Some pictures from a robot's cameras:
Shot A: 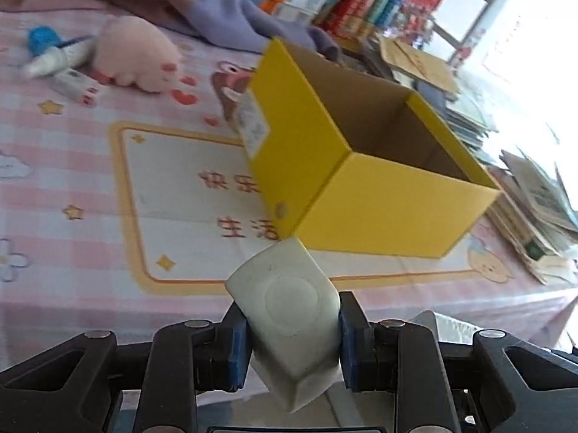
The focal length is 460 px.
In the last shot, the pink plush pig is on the left.
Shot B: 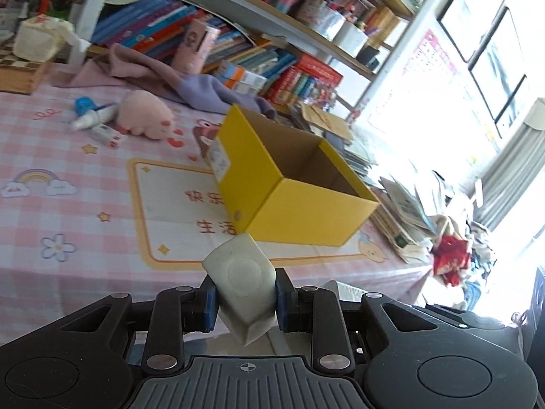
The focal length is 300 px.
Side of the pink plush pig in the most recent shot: left.
